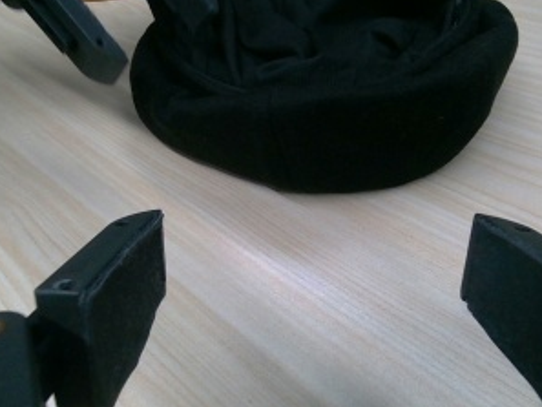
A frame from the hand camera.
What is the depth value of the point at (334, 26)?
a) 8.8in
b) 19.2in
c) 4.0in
a
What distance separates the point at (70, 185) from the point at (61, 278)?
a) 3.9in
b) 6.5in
b
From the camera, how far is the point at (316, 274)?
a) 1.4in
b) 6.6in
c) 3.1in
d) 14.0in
b
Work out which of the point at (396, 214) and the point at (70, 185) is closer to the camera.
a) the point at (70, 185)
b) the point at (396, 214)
b
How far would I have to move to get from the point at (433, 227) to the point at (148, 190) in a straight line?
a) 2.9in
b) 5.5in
b
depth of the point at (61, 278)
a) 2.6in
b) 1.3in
a
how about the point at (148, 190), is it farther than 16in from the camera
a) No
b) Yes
a
